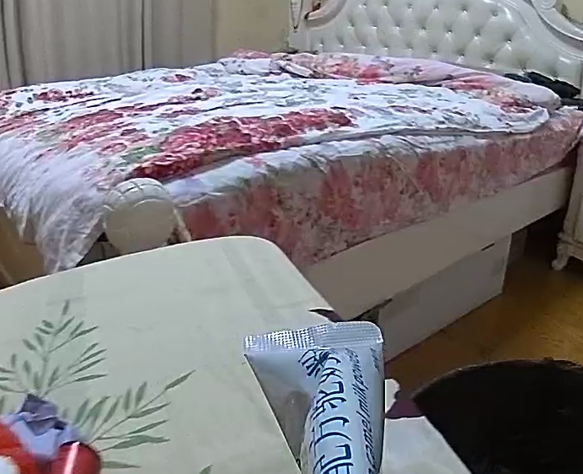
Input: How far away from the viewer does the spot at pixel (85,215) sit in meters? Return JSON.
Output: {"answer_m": 0.67}
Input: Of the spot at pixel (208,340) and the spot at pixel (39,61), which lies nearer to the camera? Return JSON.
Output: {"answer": "spot at pixel (208,340)"}
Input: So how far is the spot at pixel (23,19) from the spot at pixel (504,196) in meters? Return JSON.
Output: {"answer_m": 2.59}
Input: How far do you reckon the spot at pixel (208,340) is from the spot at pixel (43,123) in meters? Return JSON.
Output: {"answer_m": 1.23}
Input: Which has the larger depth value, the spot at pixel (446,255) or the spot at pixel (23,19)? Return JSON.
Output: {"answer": "spot at pixel (23,19)"}
